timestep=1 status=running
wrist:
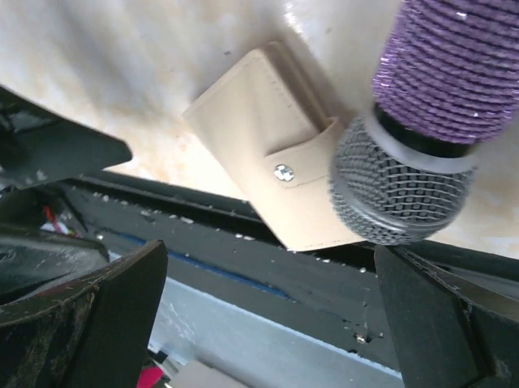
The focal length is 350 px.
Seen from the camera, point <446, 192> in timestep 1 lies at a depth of 0.101 m.
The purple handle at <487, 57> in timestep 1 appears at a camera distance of 0.077 m.
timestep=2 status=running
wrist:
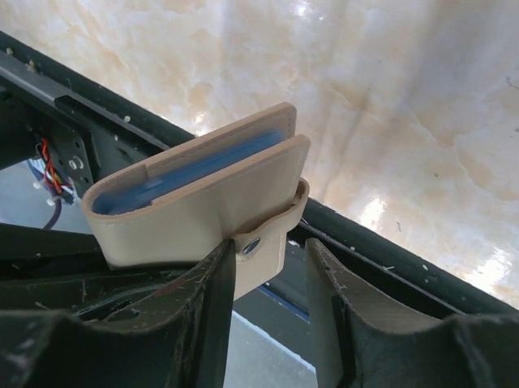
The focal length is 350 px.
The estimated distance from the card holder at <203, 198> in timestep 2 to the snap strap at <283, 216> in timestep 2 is 0.041 m.
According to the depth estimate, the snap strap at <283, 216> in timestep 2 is 0.142 m from the camera.
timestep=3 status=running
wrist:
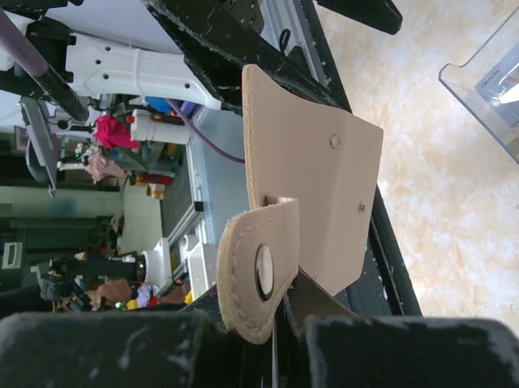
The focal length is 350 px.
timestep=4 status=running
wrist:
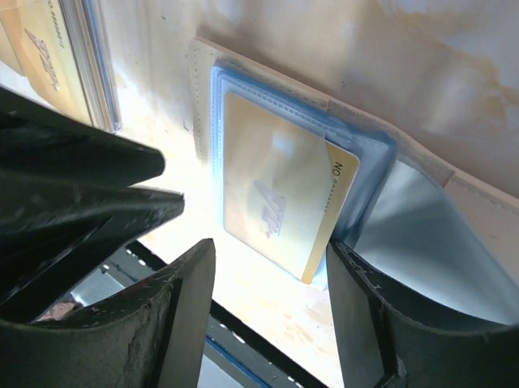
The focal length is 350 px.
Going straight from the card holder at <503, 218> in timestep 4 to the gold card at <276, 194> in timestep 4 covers 0.080 m.
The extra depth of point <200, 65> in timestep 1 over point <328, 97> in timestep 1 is 0.032 m.
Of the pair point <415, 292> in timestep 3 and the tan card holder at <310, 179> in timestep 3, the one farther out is point <415, 292> in timestep 3.
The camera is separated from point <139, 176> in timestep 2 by 0.106 m.
